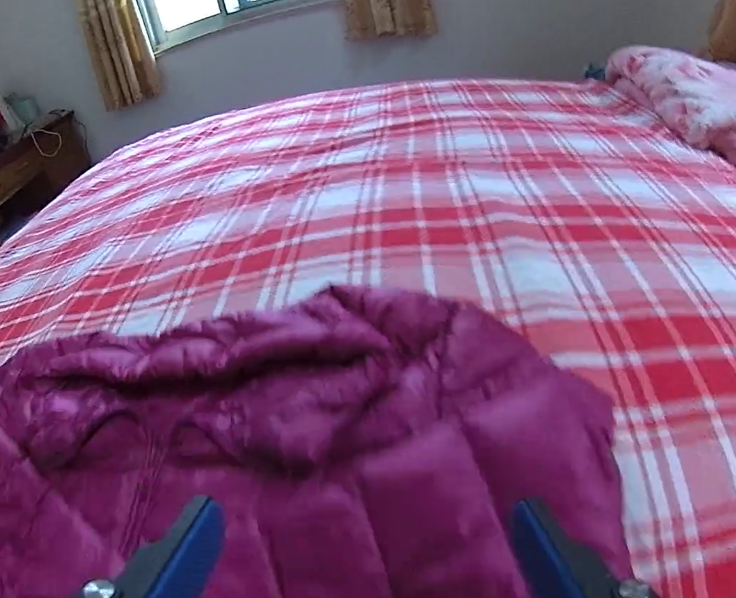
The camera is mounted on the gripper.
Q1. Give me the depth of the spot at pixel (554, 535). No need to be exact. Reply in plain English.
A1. The spot at pixel (554, 535) sits 8cm from the camera.

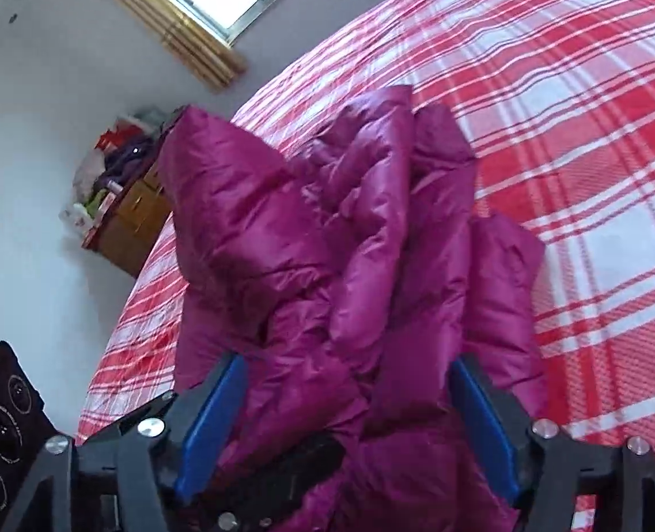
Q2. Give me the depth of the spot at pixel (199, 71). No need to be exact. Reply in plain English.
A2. The spot at pixel (199, 71) sits 204cm from the camera.

